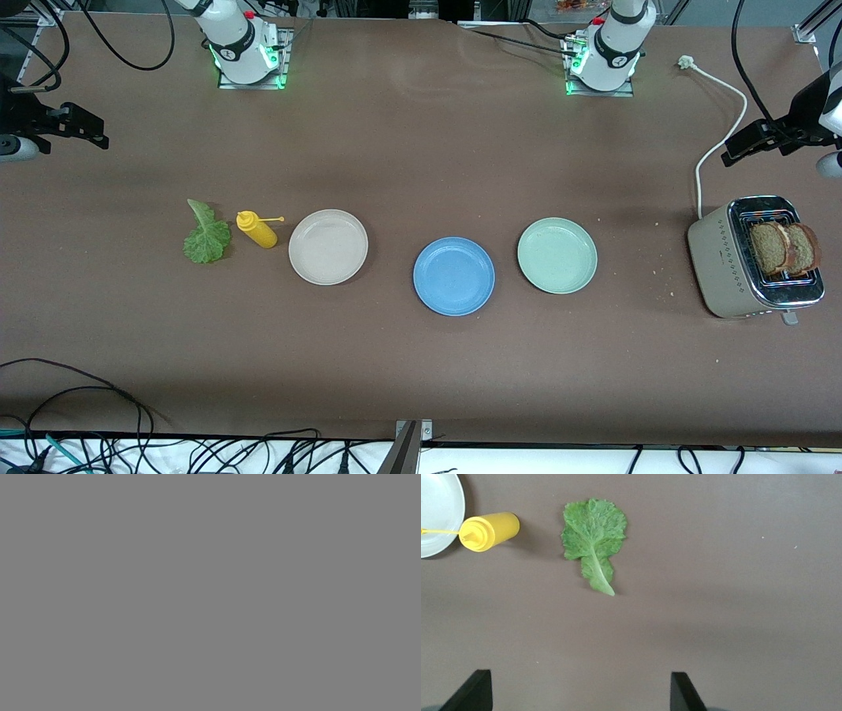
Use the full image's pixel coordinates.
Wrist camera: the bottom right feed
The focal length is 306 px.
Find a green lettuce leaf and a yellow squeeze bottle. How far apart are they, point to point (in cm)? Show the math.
Green lettuce leaf: at (593, 535), depth ≈ 53.0 cm
Yellow squeeze bottle: at (492, 530), depth ≈ 41.4 cm
Offset across the image ≈ 13.3 cm
Depth offset = 53.0 - 41.4 = 11.6 cm
Total distance = √(offset across the image² + depth offset²) = √(13.3² + 11.6²) = 17.6 cm
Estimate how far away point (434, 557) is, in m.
0.56
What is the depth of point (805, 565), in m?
0.56
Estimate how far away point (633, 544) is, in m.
0.55
